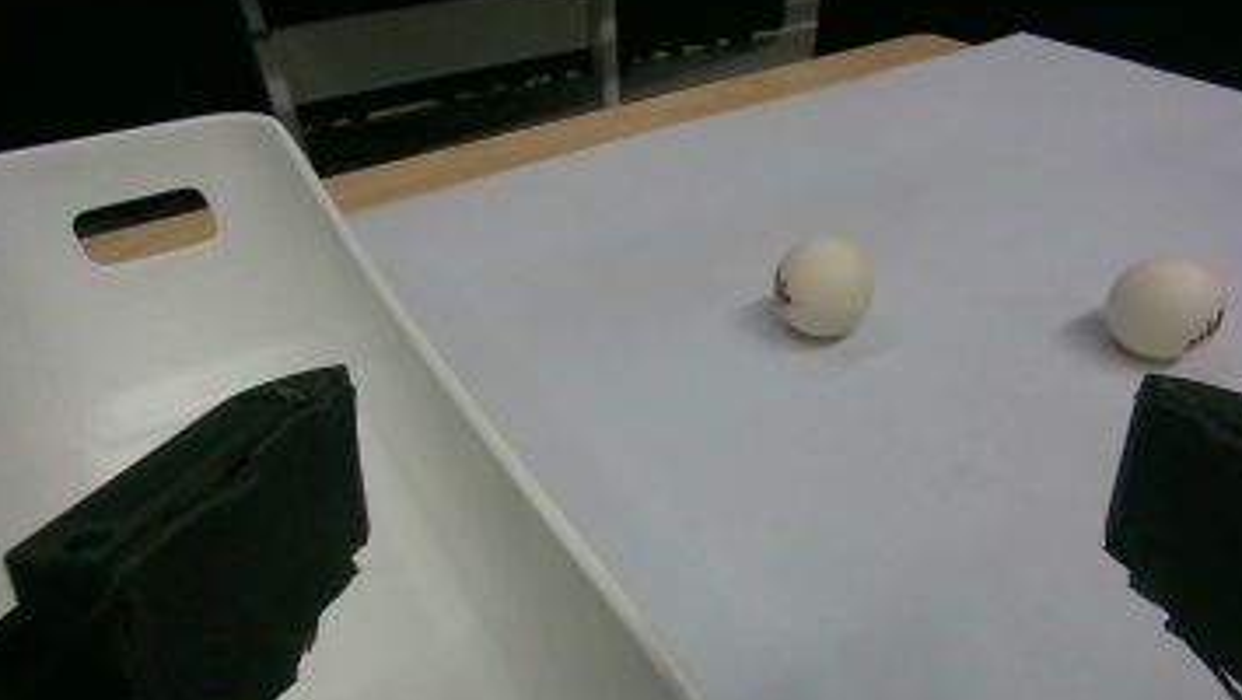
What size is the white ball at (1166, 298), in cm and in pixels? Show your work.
Actual size ≈ 3.9 cm
Opposite edges: (1166, 257), (1166, 358)
Size in pixels = 358 - 257 = 101 px
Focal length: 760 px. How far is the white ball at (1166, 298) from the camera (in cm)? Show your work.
Depth = focal length · actual size / size in pixels = 760 · 3.9 / 101 = 29.3 cm
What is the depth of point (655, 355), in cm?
30.1
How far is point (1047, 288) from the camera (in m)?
0.341
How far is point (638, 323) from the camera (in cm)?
31.8
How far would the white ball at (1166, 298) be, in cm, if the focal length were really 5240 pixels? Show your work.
Depth = focal length · actual size / size in pixels = 5240 · 3.9 / 101 = 202.3 cm
